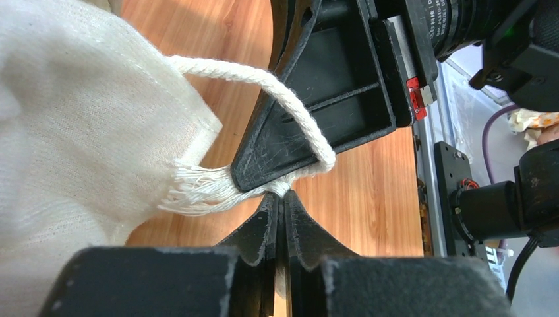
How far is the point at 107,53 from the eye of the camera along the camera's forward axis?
76 mm

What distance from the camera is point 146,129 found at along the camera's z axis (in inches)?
3.85

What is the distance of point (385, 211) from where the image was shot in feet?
0.951

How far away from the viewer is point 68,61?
0.069 meters

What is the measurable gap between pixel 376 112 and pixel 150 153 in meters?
0.101

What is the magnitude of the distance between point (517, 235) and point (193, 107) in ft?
1.166

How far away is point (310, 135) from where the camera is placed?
0.117 metres

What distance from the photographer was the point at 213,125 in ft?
0.381

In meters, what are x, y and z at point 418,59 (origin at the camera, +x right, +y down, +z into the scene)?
(0.061, -0.047, 0.130)

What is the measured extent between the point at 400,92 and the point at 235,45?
17.4cm

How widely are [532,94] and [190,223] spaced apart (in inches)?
8.94

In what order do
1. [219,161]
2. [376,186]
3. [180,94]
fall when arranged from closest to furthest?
[180,94] → [219,161] → [376,186]

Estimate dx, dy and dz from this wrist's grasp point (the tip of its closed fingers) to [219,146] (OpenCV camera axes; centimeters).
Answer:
(-4.8, -2.8, 6.5)

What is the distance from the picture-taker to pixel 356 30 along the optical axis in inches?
5.07

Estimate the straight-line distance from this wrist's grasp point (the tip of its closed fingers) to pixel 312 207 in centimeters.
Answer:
9.9

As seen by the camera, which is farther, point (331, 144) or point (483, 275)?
point (331, 144)

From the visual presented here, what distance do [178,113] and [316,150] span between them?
56mm

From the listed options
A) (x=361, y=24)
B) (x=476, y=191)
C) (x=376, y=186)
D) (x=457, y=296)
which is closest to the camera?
(x=457, y=296)

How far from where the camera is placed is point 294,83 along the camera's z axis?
127 mm

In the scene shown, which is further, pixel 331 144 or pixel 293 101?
pixel 331 144

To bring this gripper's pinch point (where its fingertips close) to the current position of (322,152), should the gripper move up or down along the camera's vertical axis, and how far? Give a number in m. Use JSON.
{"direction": "up", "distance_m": 0.021}

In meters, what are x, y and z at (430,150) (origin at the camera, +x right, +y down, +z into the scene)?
(0.195, -0.014, 0.381)

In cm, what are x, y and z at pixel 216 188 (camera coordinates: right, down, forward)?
(-2.8, 1.1, 11.8)

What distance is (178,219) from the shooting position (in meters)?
0.182

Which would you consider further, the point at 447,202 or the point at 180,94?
the point at 447,202

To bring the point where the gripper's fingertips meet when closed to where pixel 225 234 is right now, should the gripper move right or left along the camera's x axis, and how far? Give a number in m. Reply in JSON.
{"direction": "left", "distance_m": 0.039}
